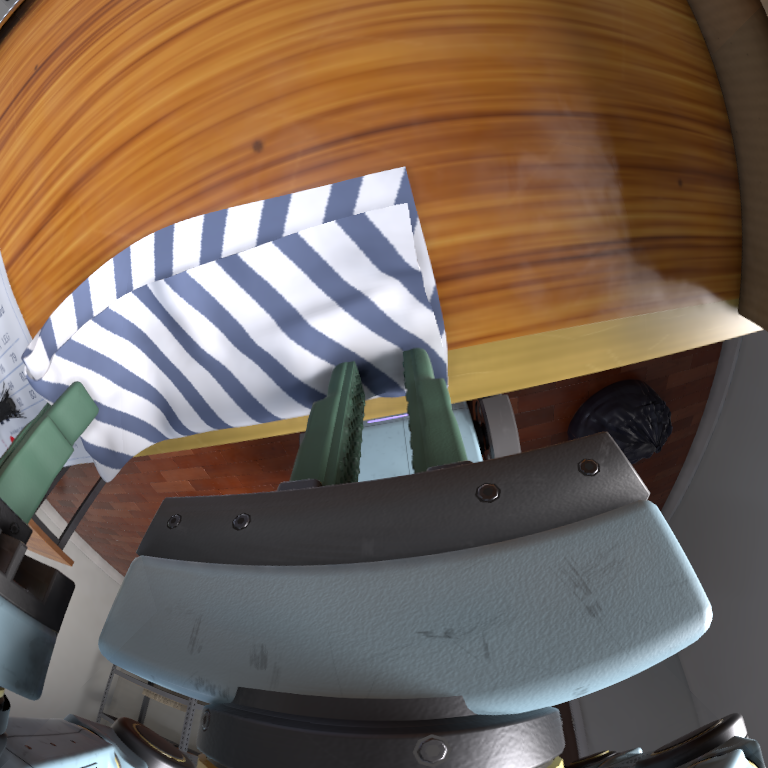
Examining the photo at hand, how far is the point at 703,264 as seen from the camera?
12.1 cm

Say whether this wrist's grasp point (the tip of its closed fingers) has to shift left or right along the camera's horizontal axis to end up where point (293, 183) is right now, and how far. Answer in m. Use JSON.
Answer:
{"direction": "left", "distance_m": 0.036}

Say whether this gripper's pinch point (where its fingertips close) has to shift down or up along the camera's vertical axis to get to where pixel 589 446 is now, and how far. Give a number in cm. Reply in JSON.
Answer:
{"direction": "down", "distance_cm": 1.7}

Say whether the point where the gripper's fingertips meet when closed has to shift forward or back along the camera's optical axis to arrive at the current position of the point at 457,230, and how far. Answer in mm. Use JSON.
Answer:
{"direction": "back", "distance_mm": 28}

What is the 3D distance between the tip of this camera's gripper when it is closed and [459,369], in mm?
37

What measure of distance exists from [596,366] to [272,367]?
0.17 metres

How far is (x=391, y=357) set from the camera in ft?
0.50

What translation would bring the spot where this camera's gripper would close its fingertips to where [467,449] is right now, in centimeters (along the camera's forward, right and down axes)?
(60.2, 19.5, 15.7)

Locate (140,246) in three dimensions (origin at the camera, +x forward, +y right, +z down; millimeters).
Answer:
(121, -116, -66)

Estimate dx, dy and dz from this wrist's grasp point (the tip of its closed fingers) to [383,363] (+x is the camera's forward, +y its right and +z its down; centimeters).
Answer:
(0.1, 0.0, -0.5)

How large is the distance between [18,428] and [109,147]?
29.7cm

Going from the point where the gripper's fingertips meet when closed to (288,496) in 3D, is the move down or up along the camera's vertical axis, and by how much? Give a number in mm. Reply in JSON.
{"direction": "down", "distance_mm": 28}

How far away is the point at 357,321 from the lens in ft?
0.45

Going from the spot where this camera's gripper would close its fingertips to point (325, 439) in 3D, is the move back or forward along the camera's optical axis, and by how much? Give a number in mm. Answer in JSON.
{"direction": "back", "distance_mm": 50}

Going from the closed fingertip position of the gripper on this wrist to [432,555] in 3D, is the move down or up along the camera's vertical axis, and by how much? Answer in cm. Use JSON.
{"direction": "down", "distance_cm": 3.2}

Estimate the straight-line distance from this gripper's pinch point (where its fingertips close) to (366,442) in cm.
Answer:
69.4

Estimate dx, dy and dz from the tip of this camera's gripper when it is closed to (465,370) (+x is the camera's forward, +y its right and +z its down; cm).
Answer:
(0.5, 3.9, -0.2)

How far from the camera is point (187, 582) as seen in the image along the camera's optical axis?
4.9cm

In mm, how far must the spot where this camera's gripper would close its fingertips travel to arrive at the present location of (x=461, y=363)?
38

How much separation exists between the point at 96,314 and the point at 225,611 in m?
0.16
